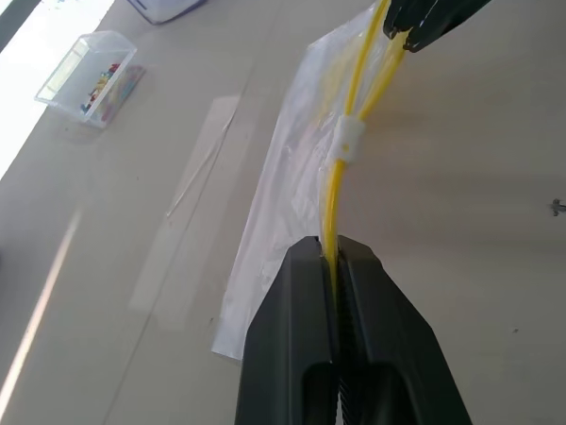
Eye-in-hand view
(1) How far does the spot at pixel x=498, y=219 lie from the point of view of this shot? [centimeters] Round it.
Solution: 15 centimeters.
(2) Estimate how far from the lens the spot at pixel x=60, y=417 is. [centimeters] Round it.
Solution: 24 centimeters.
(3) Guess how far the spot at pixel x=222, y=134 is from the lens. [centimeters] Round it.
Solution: 28 centimeters.
